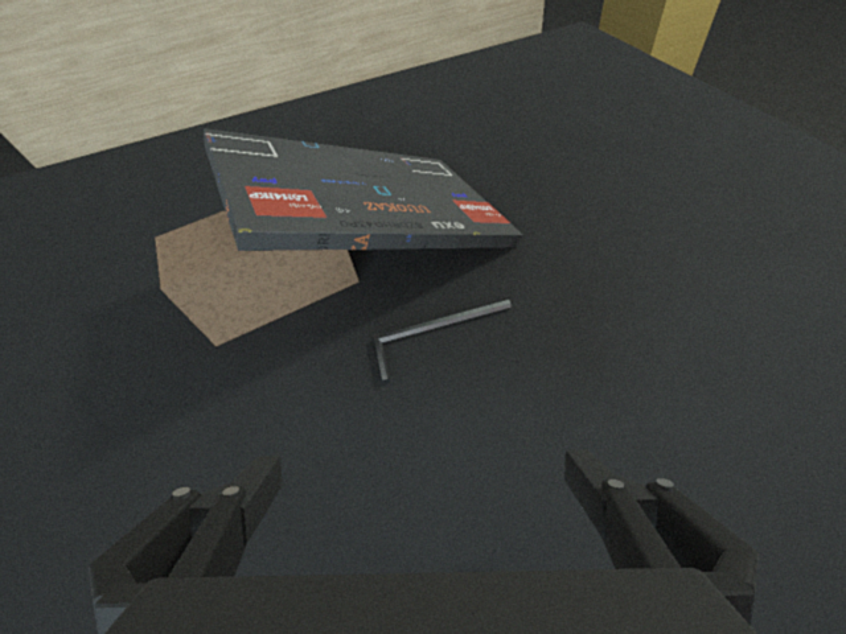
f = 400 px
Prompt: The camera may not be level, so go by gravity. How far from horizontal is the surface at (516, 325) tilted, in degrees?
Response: 0

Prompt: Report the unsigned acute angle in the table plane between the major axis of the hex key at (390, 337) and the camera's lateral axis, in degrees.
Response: 14

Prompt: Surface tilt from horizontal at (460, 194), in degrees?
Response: 27

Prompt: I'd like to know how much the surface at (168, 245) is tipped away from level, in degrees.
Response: 0

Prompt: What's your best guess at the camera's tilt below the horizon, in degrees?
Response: 52

